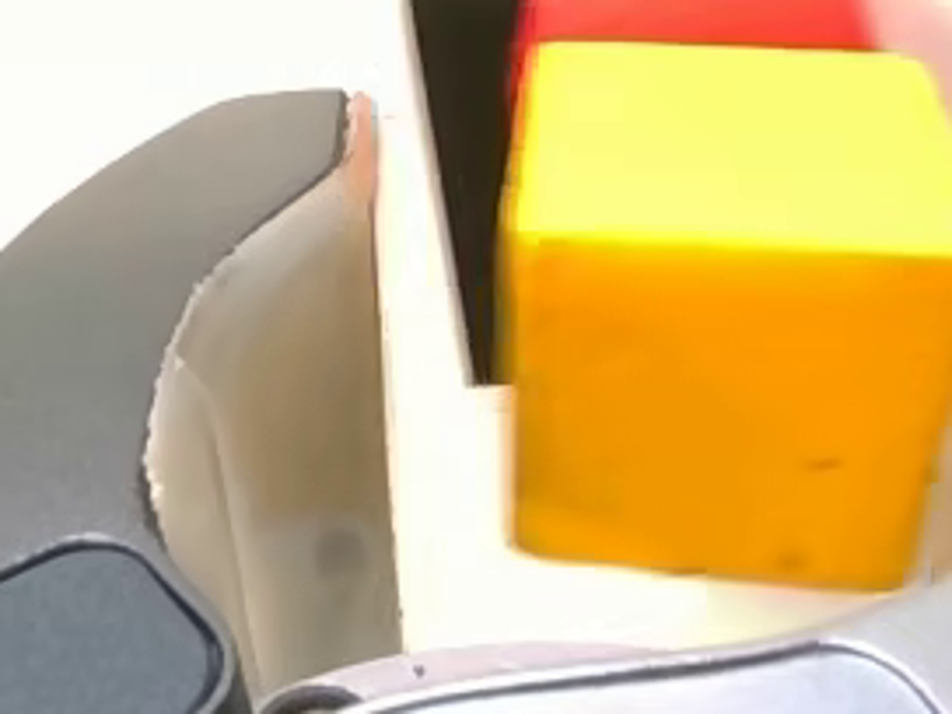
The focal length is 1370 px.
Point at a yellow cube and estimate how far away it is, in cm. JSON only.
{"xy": [747, 232], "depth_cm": 11.7}
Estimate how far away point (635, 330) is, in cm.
12.3
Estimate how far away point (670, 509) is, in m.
0.13
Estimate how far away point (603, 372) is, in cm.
12.6
